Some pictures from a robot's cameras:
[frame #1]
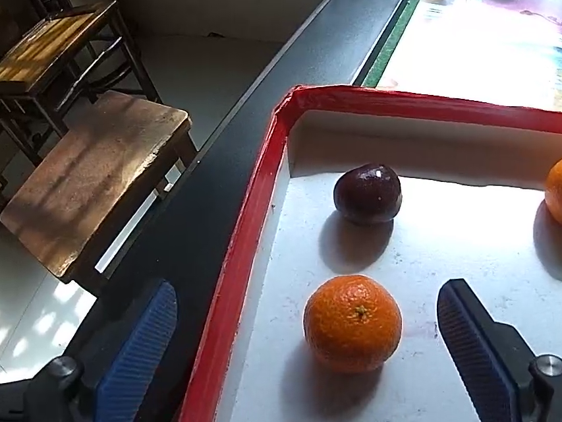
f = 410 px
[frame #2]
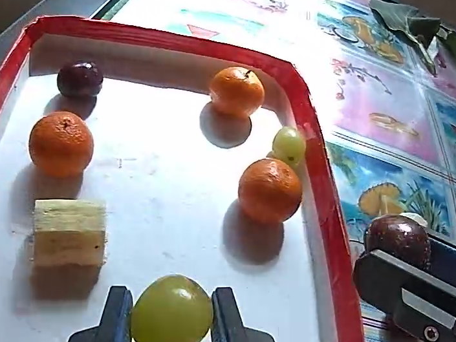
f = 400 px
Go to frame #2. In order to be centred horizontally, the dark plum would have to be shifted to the right.
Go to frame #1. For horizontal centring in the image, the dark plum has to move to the left.
